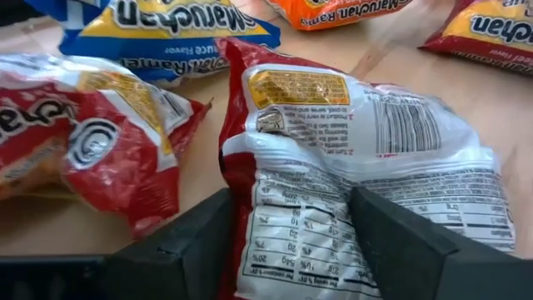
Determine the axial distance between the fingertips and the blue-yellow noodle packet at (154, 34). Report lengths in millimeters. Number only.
49
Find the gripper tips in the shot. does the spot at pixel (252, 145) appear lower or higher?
higher
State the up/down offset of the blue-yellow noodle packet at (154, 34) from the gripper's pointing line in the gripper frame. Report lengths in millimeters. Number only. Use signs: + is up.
65
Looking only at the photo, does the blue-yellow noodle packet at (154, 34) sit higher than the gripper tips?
yes
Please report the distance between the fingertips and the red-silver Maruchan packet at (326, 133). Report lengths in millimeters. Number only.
31
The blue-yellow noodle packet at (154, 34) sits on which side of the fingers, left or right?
left
